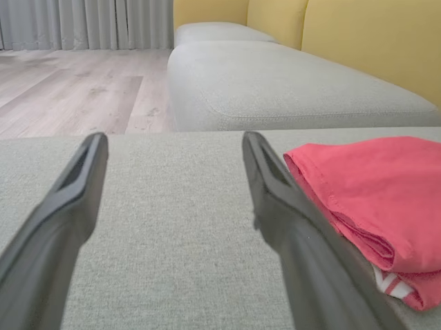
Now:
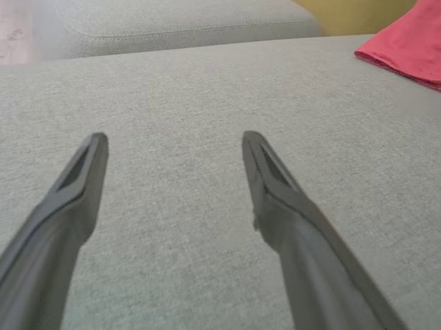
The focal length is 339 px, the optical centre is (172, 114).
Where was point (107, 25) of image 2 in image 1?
[242, 108]
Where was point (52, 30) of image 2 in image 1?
[196, 109]
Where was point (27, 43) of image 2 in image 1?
[162, 119]
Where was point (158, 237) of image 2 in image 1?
hidden
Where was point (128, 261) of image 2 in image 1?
hidden
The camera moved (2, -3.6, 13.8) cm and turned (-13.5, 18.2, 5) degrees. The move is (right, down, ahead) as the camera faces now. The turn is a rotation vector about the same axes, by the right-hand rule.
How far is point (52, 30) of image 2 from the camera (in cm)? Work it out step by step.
Same point in image 1: (196, 109)
Lens distortion: small
Without the rotation = (196, 109) rotated by (13.5, -18.2, -5) degrees = (81, 28)
Shift in x = 81 - 52 = 29 px
Pixels from centre = 81 - 172 = -91 px
Depth = (focal length * move right - pixels from centre * move ahead) / shift = (339 * 2 - (-91) * 13.8) / 29 = (678 - (-1255.8)) / 29 = 1933.8 / 29 = 66.7 cm
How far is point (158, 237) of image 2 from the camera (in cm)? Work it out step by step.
Same point in image 1: hidden, so can't triangulate
Estimated depth ≈ 16.7 cm
